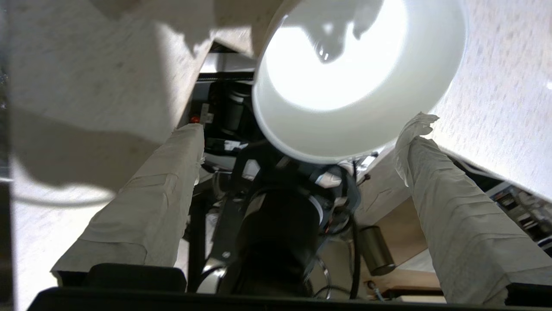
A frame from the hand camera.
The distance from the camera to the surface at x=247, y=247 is 27.2 cm.
